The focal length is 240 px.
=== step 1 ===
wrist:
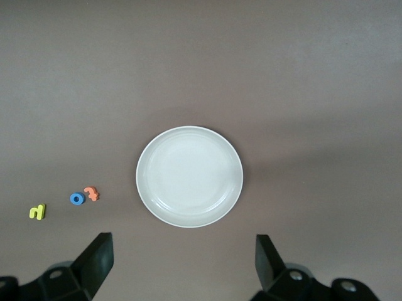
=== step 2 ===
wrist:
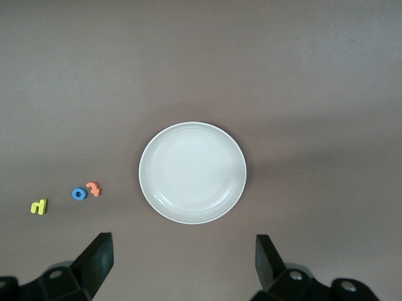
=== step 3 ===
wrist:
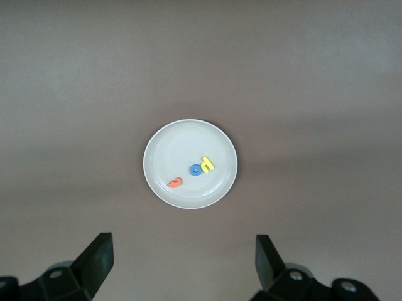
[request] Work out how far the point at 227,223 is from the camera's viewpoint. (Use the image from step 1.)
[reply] Around 49.7cm.
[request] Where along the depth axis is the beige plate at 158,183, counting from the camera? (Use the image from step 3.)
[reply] Around 53.7cm.
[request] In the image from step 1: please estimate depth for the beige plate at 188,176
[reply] Around 47.1cm.
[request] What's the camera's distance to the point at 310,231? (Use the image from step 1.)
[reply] Around 50.2cm.
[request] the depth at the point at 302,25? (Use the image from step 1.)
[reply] Around 42.2cm.
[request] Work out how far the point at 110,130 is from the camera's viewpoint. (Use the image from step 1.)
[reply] Around 45.3cm.
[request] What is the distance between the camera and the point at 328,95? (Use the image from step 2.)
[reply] Around 44.5cm.
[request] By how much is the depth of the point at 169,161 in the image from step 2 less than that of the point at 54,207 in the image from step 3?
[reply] 10.2cm.
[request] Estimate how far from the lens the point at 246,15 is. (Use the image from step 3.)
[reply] Around 46.4cm.
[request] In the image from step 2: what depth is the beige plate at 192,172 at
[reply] Around 46.9cm.
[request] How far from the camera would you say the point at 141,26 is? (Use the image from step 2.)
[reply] Around 41.4cm.
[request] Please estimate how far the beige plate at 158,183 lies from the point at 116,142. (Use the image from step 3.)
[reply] Around 12.7cm.
